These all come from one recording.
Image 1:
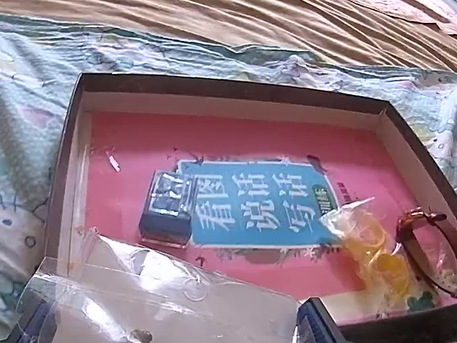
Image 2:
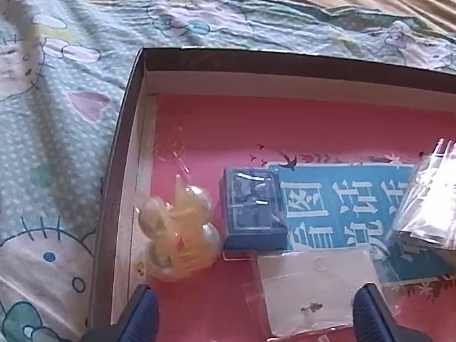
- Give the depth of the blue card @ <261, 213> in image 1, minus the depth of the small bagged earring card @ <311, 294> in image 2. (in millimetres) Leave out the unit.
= 101
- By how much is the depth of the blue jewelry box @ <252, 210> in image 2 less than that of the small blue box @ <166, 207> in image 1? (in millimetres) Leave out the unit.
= 54
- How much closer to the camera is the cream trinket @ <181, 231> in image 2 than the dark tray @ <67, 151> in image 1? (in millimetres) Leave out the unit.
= 95
